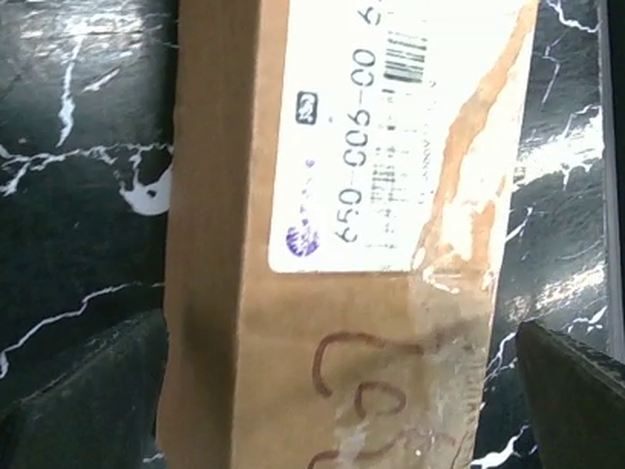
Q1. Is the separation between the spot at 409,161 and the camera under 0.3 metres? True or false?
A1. True.

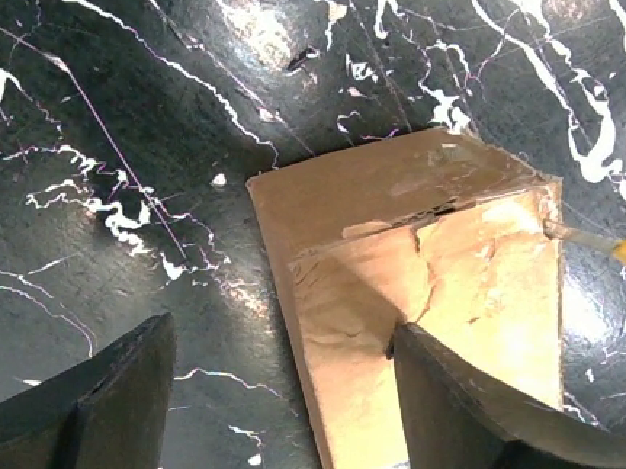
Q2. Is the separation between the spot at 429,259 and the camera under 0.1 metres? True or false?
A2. False.

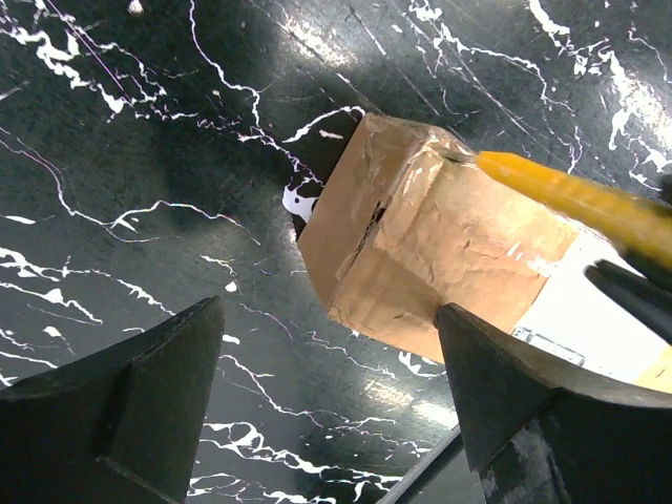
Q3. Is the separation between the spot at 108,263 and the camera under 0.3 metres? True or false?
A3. True.

